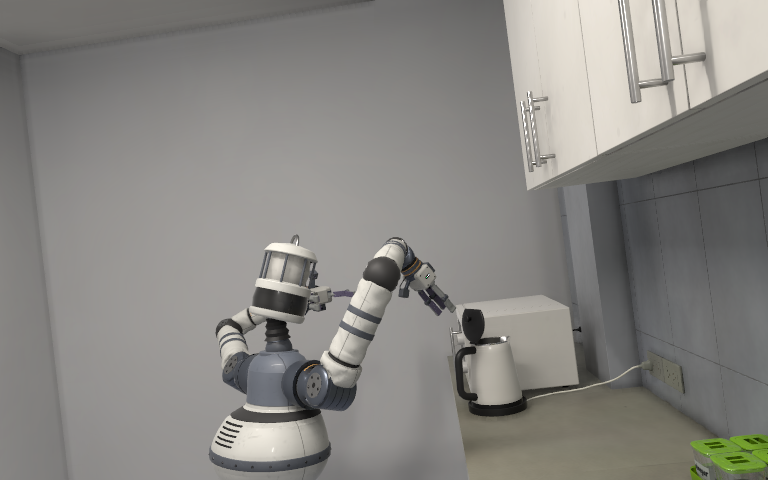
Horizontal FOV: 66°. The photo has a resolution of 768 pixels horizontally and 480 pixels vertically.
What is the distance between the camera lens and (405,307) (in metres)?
2.761

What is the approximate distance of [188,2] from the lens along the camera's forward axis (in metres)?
2.558

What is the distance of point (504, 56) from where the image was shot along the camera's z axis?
2.731 m

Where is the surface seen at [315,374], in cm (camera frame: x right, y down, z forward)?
(-16.0, 31.4, 137.4)

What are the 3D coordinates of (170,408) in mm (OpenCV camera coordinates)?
(-1030, 813, 2841)

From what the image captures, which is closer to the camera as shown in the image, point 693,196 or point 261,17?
point 693,196

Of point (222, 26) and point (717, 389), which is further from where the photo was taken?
point (222, 26)

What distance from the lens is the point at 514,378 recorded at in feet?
5.859

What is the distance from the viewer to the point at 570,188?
6.840ft

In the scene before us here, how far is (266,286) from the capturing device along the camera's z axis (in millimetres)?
1514

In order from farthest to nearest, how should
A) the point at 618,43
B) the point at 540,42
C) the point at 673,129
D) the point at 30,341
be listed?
the point at 30,341 → the point at 540,42 → the point at 618,43 → the point at 673,129

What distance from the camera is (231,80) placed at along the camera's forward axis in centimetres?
282.3

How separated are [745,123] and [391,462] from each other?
2.341 metres

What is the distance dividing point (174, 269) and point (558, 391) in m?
1.860

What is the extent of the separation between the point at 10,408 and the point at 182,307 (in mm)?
816

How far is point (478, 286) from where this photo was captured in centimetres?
273.7

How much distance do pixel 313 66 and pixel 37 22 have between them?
120.6cm

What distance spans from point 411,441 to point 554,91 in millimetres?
1985

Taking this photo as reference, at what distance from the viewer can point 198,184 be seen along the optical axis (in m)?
2.834

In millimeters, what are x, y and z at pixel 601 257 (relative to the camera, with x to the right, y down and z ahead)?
(697, 56, 1886)

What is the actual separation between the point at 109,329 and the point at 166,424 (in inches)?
21.17

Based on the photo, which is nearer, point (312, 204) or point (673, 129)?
point (673, 129)

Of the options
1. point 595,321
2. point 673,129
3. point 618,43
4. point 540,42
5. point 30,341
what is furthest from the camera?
point 30,341
